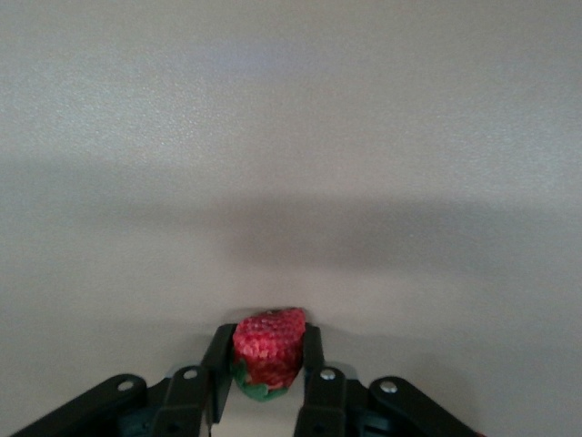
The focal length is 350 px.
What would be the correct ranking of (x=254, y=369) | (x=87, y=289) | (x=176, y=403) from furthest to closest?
(x=87, y=289) → (x=254, y=369) → (x=176, y=403)

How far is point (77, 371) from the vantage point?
0.521 ft

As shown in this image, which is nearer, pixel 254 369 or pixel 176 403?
pixel 176 403

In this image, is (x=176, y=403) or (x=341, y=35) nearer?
(x=176, y=403)

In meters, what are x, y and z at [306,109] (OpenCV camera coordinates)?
(0.005, -0.045, 0.143)

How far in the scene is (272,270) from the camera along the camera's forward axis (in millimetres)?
153

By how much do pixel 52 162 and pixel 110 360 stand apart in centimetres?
9.0

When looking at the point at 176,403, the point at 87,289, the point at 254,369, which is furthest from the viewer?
the point at 87,289

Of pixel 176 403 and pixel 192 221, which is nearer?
pixel 176 403

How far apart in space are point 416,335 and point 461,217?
2.22 inches

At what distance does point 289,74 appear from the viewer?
0.462 feet

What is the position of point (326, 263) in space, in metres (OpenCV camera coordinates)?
(0.014, 0.019, 0.153)

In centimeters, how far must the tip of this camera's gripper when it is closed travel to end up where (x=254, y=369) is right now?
3.2

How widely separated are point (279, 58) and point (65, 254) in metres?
0.123

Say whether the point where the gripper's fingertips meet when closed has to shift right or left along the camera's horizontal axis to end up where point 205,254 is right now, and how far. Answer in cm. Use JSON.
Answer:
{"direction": "left", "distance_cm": 2.7}

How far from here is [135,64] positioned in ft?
0.458

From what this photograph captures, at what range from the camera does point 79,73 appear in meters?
0.140

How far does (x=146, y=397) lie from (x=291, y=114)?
4.49 inches

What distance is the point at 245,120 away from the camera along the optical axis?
0.471 ft

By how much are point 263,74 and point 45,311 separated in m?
0.140

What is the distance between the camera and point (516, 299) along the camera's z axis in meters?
0.156

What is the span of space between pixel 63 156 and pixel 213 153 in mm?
63

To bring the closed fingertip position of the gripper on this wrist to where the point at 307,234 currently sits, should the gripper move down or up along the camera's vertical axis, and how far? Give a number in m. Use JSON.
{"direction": "up", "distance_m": 0.054}

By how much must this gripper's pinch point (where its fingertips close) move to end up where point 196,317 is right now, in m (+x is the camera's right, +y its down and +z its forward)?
(-0.032, -0.017, -0.008)

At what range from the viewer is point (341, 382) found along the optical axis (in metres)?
0.113

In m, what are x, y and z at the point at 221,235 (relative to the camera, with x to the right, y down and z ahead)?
(-0.031, 0.007, 0.150)

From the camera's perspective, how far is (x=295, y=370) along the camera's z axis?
13.8cm
